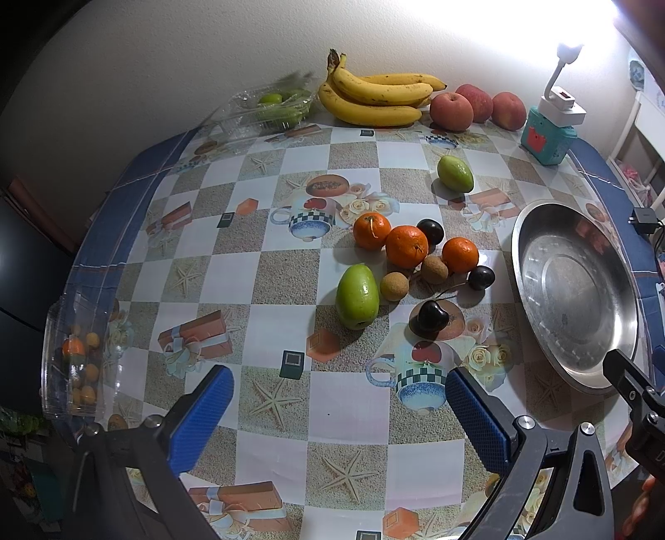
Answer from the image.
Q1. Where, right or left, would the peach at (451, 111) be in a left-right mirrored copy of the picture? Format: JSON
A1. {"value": "left"}

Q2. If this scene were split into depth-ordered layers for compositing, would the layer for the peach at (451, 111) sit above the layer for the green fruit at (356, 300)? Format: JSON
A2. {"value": "no"}

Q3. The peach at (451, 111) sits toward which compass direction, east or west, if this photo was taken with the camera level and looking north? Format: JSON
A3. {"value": "east"}

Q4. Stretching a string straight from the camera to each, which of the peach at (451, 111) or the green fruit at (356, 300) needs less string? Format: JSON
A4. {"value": "the green fruit"}

